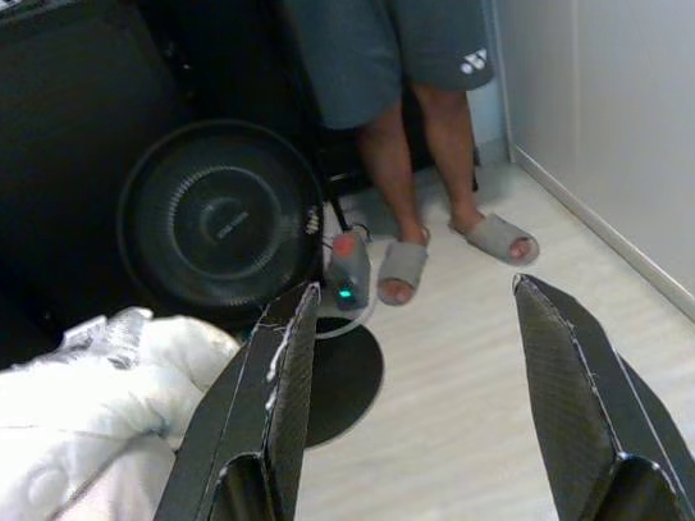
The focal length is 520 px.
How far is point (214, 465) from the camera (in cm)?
6.8
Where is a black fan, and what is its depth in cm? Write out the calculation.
Location: (222, 213)
Endpoints: (140, 284), (302, 157)
Size in the image = √((302 - 140)² + (284 - 157)²) = 206 px
Physical size ≈ 33.1 cm
Depth = focal length × physical size / size in the image = 520 × 33.1 / 206 = 83.6 cm
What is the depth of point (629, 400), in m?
0.07
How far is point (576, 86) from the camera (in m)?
1.11
